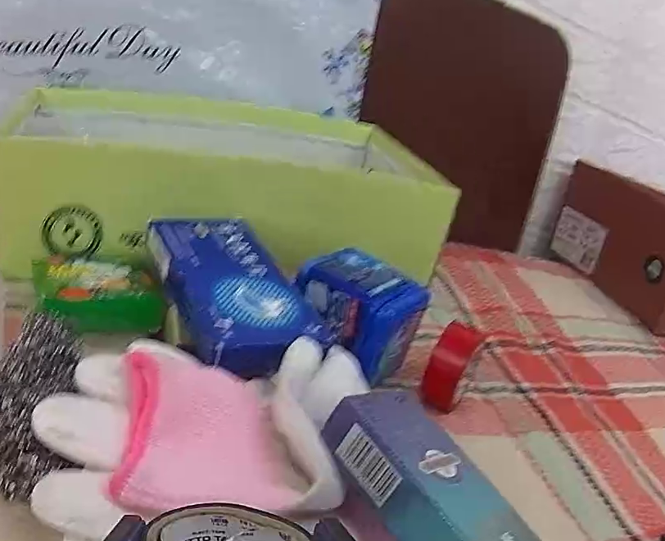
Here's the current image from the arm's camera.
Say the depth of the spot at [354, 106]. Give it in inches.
approximately 19.9 inches
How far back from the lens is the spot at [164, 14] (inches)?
approximately 16.7 inches
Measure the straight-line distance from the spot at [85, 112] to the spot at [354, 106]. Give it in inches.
approximately 8.5 inches
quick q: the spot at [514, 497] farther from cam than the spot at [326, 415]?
yes
